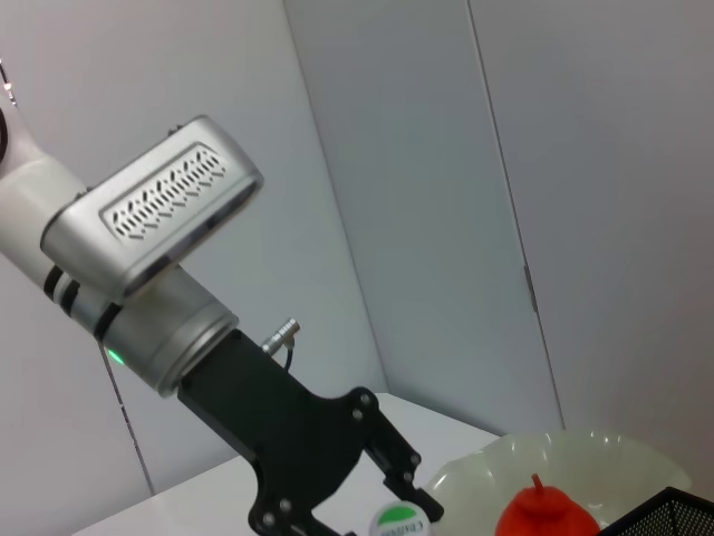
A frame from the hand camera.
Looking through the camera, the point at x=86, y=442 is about 847 millimetres away.
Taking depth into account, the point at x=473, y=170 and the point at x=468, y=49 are 115 millimetres apart.
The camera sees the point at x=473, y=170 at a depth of 672 millimetres.
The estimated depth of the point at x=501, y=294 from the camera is 697 millimetres.
